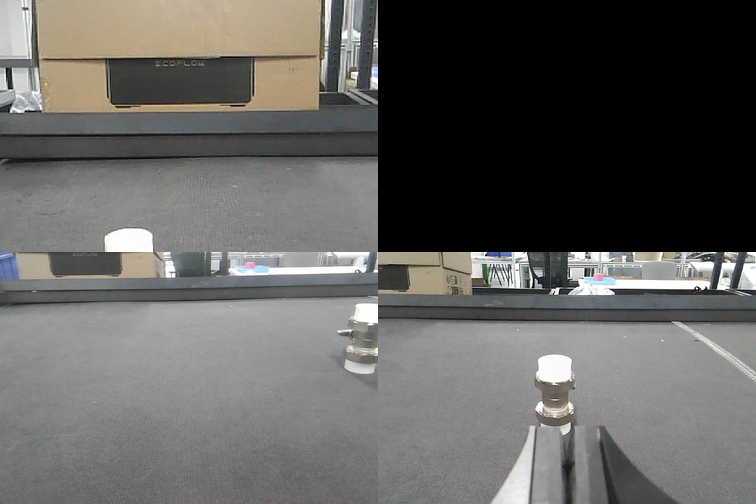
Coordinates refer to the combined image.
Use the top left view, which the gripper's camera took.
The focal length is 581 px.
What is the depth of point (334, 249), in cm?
58.2
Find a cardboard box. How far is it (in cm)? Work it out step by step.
Position in the image: (179, 40)
Edges: (37, 45), (322, 40)
Size in the image = √((322 - 37)² + (45 - 40)²) = 285 px
True size ≈ 44.3 cm
Distance from the camera = focal length · true size / size in the image = 581 · 44.3 / 285 = 90.3 cm
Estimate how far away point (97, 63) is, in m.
0.904
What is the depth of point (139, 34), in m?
0.893
